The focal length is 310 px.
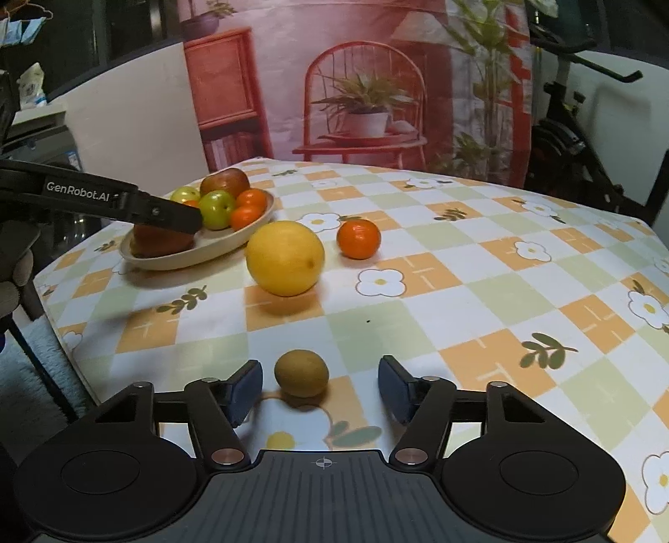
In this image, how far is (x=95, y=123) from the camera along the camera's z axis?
0.924 meters

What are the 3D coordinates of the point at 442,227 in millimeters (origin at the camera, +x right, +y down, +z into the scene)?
(129, -69, 307)

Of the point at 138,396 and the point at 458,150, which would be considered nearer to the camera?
the point at 138,396

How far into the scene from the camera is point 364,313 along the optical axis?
0.211m

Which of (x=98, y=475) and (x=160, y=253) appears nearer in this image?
(x=98, y=475)

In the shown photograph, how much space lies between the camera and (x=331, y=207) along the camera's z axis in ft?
1.245

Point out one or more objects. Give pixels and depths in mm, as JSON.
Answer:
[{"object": "lemon", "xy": [284, 258], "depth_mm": 208}, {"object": "small brownish-yellow fruit", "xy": [300, 373], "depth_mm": 136}]

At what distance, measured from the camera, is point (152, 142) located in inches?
41.29

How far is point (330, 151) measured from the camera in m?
0.935

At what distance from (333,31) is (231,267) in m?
0.875

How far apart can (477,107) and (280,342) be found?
1149 mm

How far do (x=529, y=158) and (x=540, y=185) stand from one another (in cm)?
12.9

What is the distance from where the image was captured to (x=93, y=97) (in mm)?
855

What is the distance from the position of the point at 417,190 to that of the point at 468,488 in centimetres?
42.3

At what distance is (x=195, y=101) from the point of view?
758 millimetres

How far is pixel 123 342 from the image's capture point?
8.34 inches

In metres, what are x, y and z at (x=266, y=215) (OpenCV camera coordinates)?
(-0.056, -0.080, 0.315)

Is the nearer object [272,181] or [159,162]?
[272,181]
